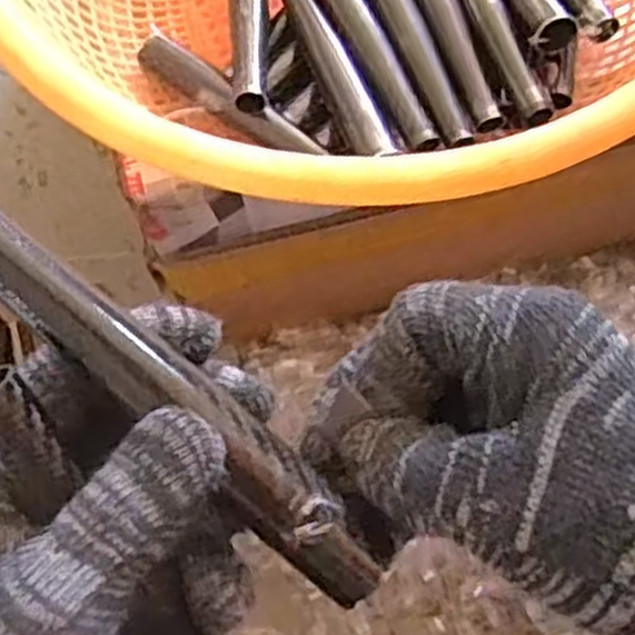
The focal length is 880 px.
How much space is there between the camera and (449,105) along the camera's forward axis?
0.447 metres

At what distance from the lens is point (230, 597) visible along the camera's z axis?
0.786 feet

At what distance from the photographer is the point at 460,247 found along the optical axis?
2.372 feet

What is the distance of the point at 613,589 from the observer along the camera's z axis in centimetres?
21.4

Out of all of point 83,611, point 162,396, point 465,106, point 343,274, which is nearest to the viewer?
point 83,611

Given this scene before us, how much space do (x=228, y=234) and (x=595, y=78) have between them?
237 millimetres

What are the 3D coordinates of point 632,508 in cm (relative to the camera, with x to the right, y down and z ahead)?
(7.5, 4.5, 21.1)

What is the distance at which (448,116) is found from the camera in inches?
17.54

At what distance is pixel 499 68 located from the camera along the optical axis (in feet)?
1.484

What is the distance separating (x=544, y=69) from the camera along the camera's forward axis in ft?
1.522

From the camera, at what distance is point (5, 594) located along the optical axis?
206 mm

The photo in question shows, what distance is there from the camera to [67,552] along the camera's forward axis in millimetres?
208

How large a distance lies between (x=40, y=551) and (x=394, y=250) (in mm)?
516

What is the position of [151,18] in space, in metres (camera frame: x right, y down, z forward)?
(-0.100, -0.180, 0.520)

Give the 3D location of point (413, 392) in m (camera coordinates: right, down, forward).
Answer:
(0.027, 0.021, 0.248)

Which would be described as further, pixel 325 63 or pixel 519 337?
pixel 325 63

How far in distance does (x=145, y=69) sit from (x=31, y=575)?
351 millimetres

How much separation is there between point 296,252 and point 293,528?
45.6 centimetres

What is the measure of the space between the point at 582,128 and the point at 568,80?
5.41 inches

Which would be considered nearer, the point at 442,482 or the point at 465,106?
the point at 442,482

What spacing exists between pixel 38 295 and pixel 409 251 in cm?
50.7

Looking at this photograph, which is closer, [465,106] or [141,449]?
[141,449]

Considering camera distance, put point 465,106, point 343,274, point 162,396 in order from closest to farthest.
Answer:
1. point 162,396
2. point 465,106
3. point 343,274
